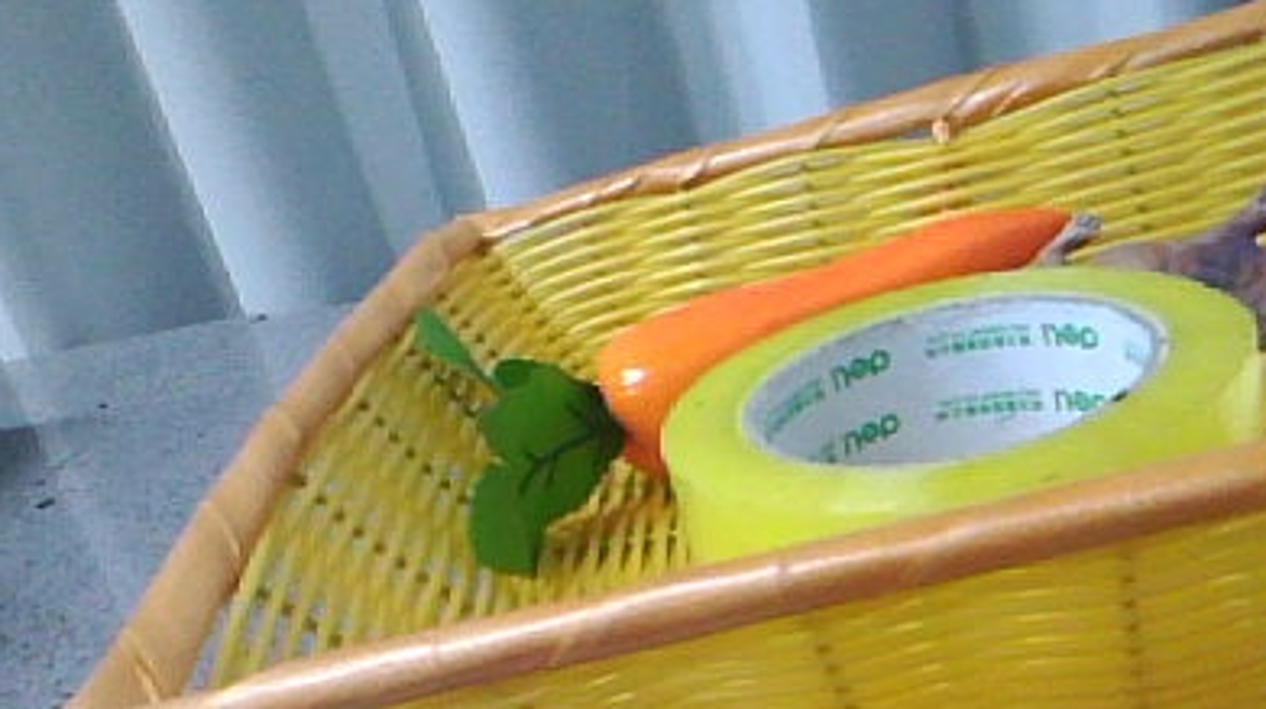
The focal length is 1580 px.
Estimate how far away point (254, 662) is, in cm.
27.3
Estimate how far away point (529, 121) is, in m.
0.68
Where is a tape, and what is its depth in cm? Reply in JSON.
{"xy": [963, 403], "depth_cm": 34.3}
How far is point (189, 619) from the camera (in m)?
0.27
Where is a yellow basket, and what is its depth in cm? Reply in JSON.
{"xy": [827, 652], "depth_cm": 23.0}
